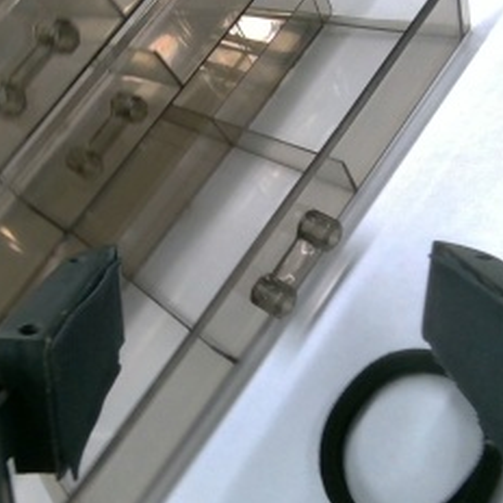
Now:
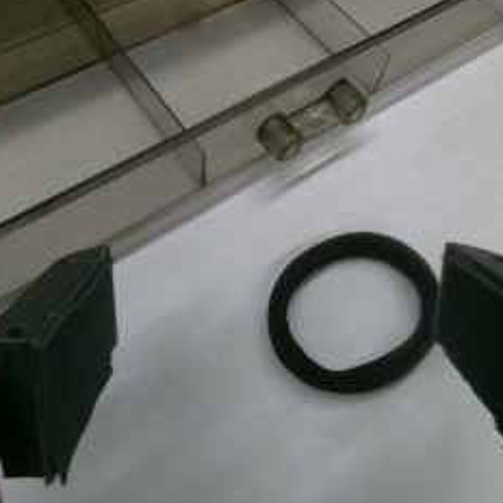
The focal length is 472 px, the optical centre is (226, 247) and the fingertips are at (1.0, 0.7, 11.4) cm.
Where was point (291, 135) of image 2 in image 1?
[278, 292]
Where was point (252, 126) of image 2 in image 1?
[246, 296]
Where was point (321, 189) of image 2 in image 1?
[341, 316]
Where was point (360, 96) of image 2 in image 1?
[329, 219]
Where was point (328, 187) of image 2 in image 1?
[346, 311]
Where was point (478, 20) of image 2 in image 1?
[433, 57]
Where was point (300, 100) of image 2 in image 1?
[277, 251]
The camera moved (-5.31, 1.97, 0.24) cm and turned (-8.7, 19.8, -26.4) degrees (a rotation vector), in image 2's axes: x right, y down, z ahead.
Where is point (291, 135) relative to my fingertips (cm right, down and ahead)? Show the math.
Match in image 1: (278, 292)
Lens distortion: small
Corrected for the turn = (278, 292) rotated by (8.7, -19.8, 26.4) degrees = (109, 203)
Shift in x = 109 − 291 = -182 px
Pixels from centre = 109 − 226 = -117 px
Depth = (focal length × move right − pixels from centre × move ahead) ÷ shift = (472 × (-5.31) − (-117) × 0.24) ÷ (-182) = (-2506.32 − (-28.08)) ÷ (-182) = -2478.24 ÷ (-182) = 13.6 cm
Right of the camera = (x − centre x) × depth ÷ focal length = (291 − 226) × 13.6 ÷ 472 = 1.9 cm
Down from the camera = (y − centre y) × depth ÷ focal length = (135 − 247) × 13.6 ÷ 472 = -3.2 cm
From the fingertips = (right, down, depth) − fingertips = (1.9, -3.2, 13.6) − (1.0, 0.7, 11.4) = (0.9, -3.9, 2.2) cm
Between the fingers? no
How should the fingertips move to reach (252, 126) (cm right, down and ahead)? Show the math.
Match in image 1: (246, 296)
Lens distortion: small
Corrected for the turn = (246, 296) rotated by (8.7, -19.8, 26.4) degrees = (76, 192)
Shift in x = 76 − 252 = -176 px
Pixels from centre = 76 − 226 = -150 px
Depth = (focal length × move right − pixels from centre × move ahead) ÷ shift = (472 × (-5.31) − (-150) × 0.24) ÷ (-176) = (-2506.32 − (-36)) ÷ (-176) = -2470.32 ÷ (-176) = 14.0 cm
Right of the camera = (x − centre x) × depth ÷ focal length = (252 − 226) × 14.0 ÷ 472 = 0.8 cm
Down from the camera = (y − centre y) × depth ÷ focal length = (126 − 247) × 14.0 ÷ 472 = -3.6 cm
From the fingertips = (right, down, depth) − fingertips = (0.8, -3.6, 14.0) − (1.0, 0.7, 11.4) = (-0.2, -4.3, 2.6) cm
Between the fingers? no
